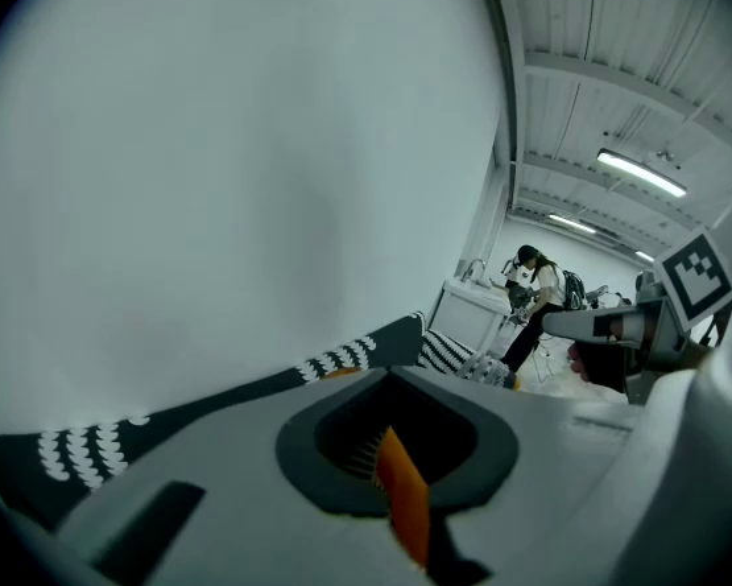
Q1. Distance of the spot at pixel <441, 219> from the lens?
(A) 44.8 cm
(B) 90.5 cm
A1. (B)

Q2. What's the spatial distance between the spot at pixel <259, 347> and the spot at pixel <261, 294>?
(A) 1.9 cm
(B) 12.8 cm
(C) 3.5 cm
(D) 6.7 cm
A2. (B)

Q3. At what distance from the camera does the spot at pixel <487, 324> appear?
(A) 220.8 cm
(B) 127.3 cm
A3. (B)

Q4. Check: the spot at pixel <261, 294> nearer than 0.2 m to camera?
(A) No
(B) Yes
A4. (A)

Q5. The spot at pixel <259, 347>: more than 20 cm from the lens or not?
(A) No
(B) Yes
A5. (B)

